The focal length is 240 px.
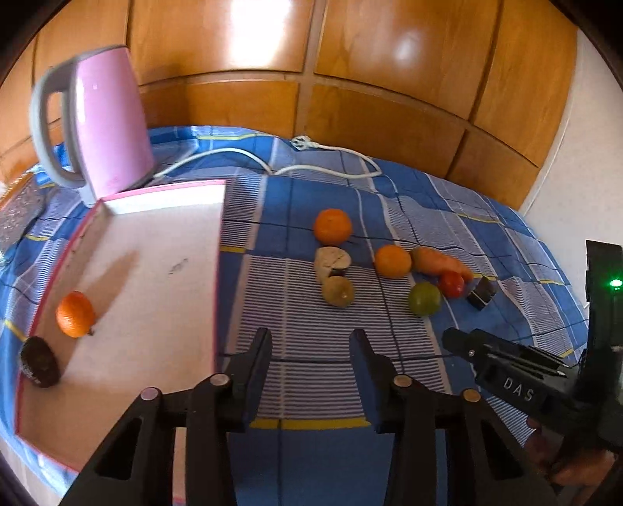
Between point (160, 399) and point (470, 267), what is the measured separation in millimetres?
349

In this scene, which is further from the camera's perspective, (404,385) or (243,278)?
(243,278)

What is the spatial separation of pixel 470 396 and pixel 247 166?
15.55 inches

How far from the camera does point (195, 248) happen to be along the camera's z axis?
0.215 meters

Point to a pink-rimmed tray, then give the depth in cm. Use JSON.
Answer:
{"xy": [148, 249], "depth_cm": 20.5}

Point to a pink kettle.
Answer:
(105,125)

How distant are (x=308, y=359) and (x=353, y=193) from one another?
25.1 centimetres

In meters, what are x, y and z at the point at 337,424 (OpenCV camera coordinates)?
(0.019, 0.101, 0.133)

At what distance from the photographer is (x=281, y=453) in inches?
4.53

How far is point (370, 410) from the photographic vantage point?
7.1 centimetres

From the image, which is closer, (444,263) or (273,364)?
(273,364)

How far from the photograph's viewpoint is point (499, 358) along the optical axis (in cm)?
9.5

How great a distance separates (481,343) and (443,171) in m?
0.521

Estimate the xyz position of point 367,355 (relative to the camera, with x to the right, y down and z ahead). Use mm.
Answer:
(24, 35, 91)

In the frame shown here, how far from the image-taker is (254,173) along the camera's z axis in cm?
29.8

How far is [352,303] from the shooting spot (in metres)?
0.209

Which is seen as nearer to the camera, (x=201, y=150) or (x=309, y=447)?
(x=309, y=447)

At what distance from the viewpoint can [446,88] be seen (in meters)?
0.332

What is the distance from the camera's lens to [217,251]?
17.6 cm

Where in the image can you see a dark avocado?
(39, 362)
